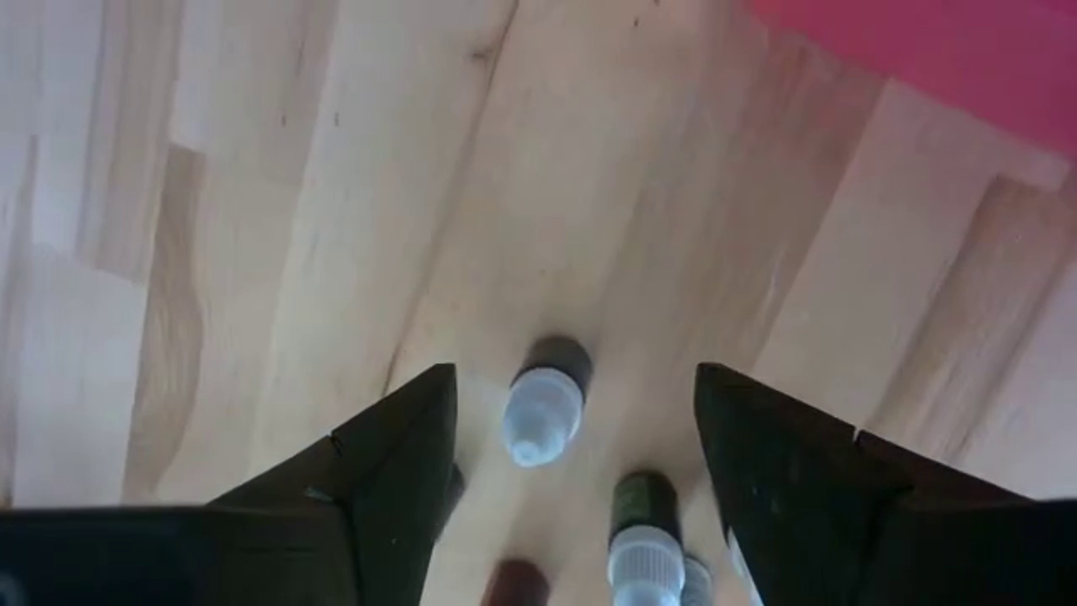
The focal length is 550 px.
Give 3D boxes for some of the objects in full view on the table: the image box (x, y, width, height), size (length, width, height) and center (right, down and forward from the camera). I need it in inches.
small dropper bottle: [501, 337, 91, 131]; [0.7, 0.6, 1.7]; [0.1, 0.8, 5.2] in

